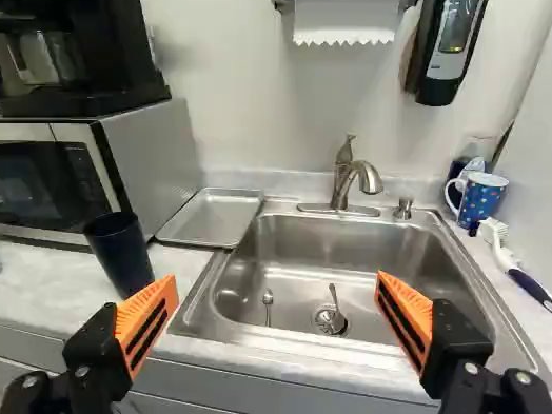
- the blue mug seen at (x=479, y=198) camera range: 65 cm
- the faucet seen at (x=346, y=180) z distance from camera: 70 cm
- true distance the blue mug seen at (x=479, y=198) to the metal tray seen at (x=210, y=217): 75 cm
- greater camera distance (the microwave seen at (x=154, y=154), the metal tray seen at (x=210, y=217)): The metal tray
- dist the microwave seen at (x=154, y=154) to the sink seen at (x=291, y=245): 48 cm
